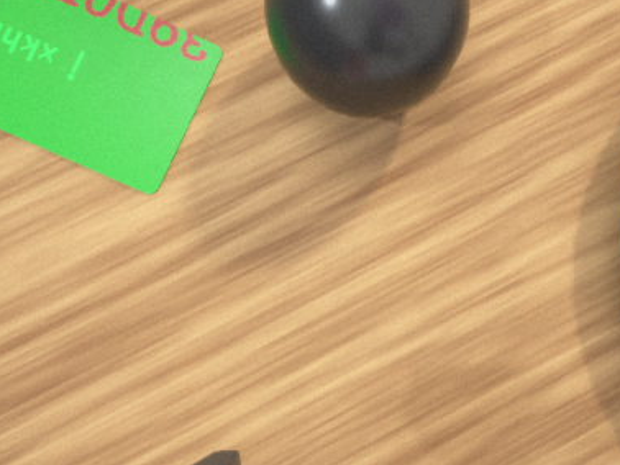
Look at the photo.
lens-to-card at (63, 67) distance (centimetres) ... 18
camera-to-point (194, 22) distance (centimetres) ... 17
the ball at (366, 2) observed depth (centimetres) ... 11
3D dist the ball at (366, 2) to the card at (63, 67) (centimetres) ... 11
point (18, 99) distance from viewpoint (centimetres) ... 18
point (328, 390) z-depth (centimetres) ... 16
